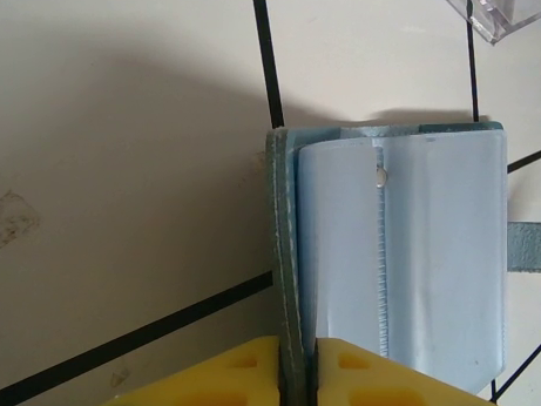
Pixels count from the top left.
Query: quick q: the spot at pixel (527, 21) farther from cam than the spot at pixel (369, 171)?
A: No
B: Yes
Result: B
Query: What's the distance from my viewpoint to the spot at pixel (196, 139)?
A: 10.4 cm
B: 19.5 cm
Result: A
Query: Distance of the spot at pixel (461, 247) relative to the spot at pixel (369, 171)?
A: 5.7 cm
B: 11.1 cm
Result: A
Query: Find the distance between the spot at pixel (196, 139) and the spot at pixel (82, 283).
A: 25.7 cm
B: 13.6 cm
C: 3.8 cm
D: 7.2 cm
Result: C
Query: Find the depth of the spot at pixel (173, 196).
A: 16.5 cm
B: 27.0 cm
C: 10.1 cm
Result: C
